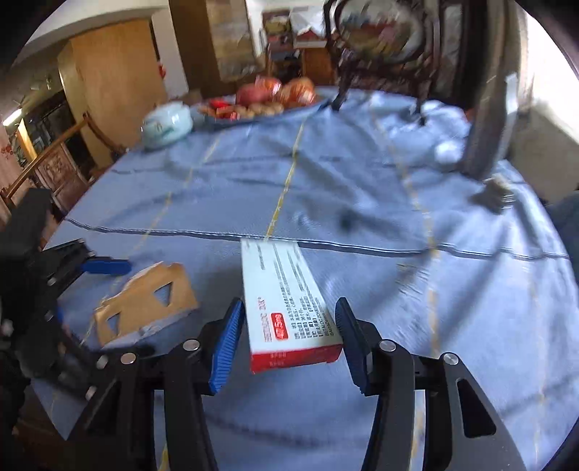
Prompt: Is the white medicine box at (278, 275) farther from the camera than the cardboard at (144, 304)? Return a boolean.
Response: false

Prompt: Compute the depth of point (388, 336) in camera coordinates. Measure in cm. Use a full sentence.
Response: In camera coordinates, point (388, 336) has a depth of 13.8 cm.

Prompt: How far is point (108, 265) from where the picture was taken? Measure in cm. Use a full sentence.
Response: Relative to the camera, point (108, 265) sits at a depth of 17.5 cm.

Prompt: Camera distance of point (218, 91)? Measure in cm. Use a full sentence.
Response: The z-distance from the camera to point (218, 91) is 184.1 cm.

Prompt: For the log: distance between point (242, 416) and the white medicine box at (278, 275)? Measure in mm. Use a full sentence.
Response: The distance of point (242, 416) from the white medicine box at (278, 275) is about 99 mm.

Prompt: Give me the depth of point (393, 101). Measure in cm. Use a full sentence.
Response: In camera coordinates, point (393, 101) has a depth of 49.1 cm.

